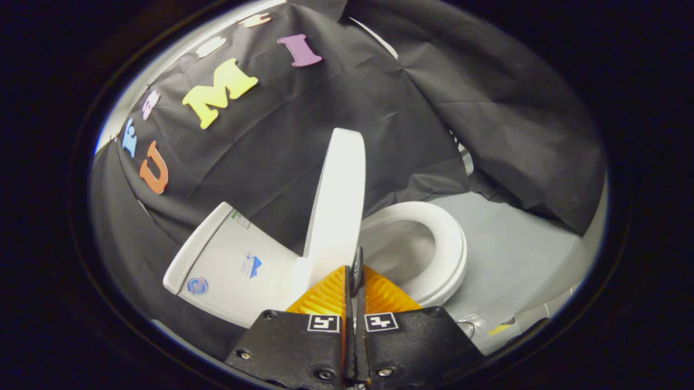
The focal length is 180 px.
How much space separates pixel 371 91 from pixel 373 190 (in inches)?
25.76

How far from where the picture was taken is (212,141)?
25.92 inches

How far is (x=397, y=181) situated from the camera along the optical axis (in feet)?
3.341

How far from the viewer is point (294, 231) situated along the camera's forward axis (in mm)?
1099

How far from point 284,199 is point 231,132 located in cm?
54.1

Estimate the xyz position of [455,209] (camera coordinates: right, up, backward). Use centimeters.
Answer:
(56.1, -7.9, -82.9)

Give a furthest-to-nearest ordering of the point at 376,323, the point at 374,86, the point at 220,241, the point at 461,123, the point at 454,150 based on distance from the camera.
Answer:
1. the point at 454,150
2. the point at 374,86
3. the point at 461,123
4. the point at 220,241
5. the point at 376,323

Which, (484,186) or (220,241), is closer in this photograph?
(220,241)

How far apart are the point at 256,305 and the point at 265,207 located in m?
0.772

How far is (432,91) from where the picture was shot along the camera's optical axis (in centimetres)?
54.1

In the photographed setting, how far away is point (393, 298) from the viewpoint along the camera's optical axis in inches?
3.33

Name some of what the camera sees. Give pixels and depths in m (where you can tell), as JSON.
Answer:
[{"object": "seat", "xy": [442, 244]}, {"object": "tank", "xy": [227, 265], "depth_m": 0.302}, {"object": "toilet lid", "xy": [336, 206]}]

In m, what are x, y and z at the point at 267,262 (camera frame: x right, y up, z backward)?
(-0.249, -0.220, -0.435)

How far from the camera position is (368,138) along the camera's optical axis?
2.853ft

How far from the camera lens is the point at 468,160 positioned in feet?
2.855

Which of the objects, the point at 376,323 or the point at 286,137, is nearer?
the point at 376,323

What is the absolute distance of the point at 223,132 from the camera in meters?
0.661

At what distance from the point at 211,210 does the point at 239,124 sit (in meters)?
0.637
